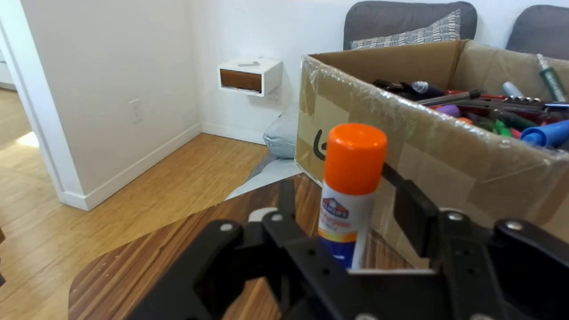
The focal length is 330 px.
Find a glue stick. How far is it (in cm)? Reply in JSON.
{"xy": [356, 148], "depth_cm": 13.6}
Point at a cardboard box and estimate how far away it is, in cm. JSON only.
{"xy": [486, 176], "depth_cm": 16.1}
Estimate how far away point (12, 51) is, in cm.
144.9
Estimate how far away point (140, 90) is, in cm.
203.2
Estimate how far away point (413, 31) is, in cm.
158.3
